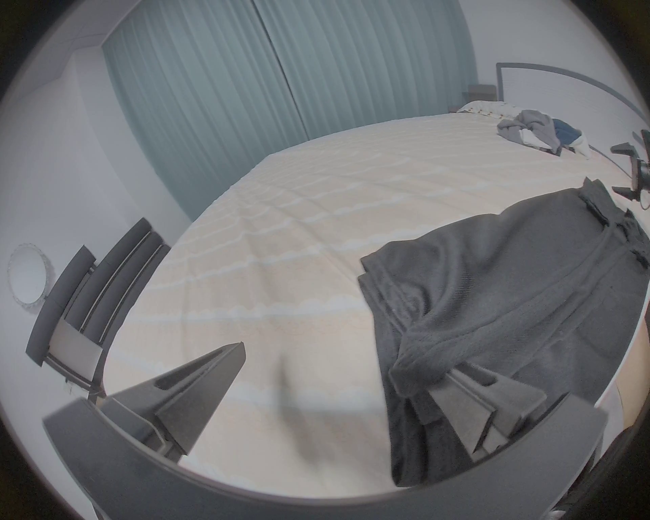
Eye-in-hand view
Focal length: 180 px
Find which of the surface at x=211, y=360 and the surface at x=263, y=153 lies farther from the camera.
surface at x=263, y=153
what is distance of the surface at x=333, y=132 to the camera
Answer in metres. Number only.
1.253
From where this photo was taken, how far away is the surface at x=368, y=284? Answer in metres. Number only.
0.147
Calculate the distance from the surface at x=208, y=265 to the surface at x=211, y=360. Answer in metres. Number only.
0.250
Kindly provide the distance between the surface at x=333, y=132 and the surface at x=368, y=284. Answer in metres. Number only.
1.543
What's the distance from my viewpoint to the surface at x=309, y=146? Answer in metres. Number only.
0.810
